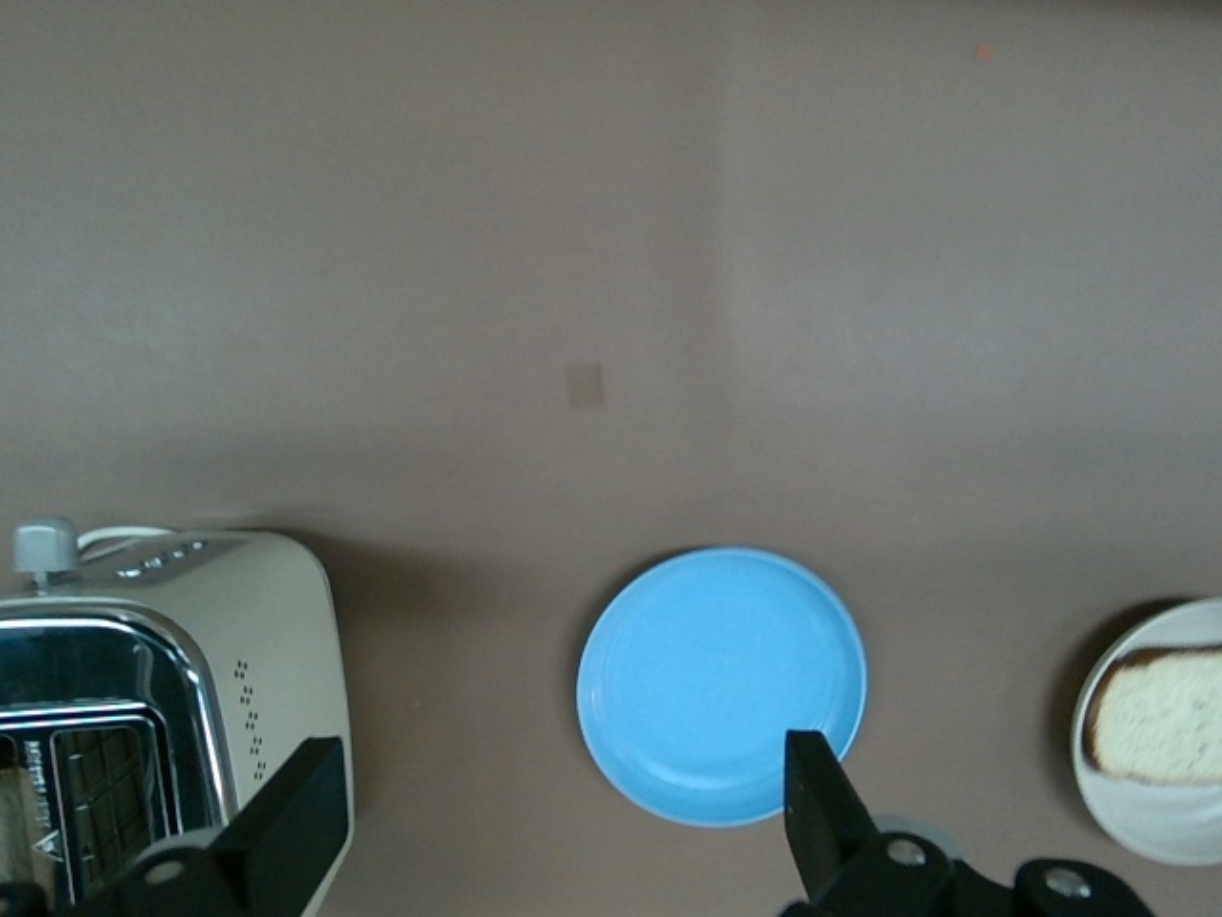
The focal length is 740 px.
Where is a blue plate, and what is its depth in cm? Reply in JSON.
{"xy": [728, 648], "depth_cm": 51.9}
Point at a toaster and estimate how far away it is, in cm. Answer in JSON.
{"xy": [172, 663], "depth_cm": 32.4}
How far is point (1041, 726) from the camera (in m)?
0.545
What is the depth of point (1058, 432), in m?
0.518
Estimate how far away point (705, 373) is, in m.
0.501
